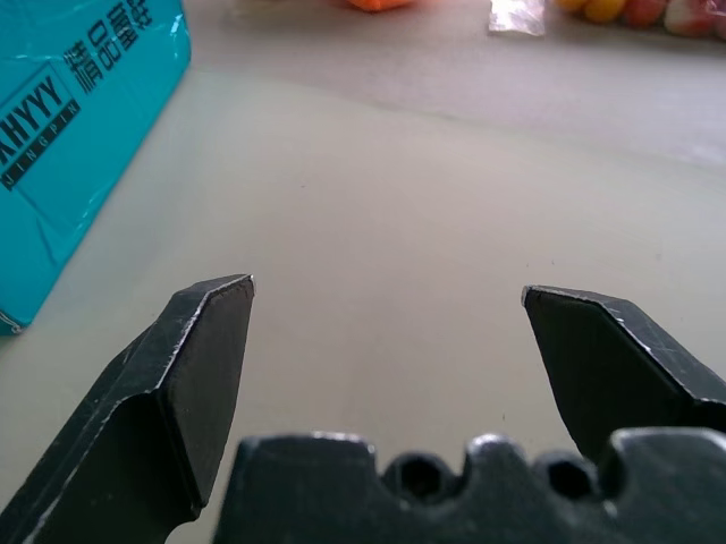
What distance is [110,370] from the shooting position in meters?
0.061

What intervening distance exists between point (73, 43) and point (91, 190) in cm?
6.3

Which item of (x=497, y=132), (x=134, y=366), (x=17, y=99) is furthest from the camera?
(x=497, y=132)

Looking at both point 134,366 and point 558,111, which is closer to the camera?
point 134,366

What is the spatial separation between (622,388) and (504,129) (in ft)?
0.701

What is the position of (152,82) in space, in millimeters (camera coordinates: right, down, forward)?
(-116, -107, 249)

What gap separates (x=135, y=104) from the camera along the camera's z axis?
0.235 metres

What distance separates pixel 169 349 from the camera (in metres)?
0.063

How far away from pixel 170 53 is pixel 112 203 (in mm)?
106

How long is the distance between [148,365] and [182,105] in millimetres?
248

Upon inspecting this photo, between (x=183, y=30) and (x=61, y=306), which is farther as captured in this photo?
(x=183, y=30)

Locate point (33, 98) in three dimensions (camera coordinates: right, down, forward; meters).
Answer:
(-0.127, -0.068, 0.172)

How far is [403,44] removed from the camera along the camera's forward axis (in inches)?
12.74

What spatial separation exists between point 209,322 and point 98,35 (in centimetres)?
20.4

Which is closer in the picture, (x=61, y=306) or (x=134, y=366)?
(x=134, y=366)

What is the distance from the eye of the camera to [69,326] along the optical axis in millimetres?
172

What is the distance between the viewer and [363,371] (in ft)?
0.467

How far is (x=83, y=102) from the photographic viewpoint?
0.652ft

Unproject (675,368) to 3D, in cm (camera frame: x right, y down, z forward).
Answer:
(4.4, 1.3, 6.2)

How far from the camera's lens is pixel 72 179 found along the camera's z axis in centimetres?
19.3

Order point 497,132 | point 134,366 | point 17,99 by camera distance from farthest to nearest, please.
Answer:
1. point 497,132
2. point 17,99
3. point 134,366

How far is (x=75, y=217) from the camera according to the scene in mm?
196
